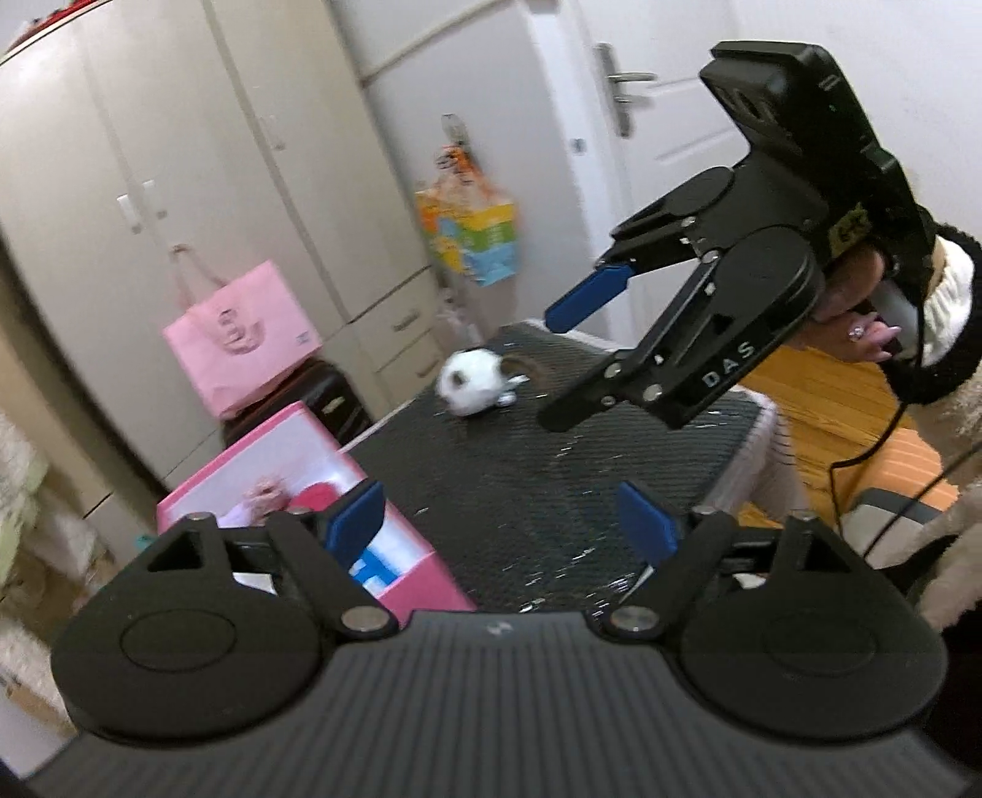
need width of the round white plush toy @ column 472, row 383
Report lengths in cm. Edge to edge, the round white plush toy @ column 472, row 383 spans 7.6cm.
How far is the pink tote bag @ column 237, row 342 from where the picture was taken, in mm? Seen from the camera, the pink tote bag @ column 237, row 342 lies at a depth of 935mm.
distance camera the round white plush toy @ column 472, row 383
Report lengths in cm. From where the picture was taken, the round white plush toy @ column 472, row 383 is about 49.4cm away.
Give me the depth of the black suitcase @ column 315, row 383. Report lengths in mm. Along the camera's viewing axis, the black suitcase @ column 315, row 383 is 1020mm out.
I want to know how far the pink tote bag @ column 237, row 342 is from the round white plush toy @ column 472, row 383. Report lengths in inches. The actual distance between the pink tote bag @ column 237, row 342 and the round white plush toy @ column 472, row 383 is close to 28.6in.
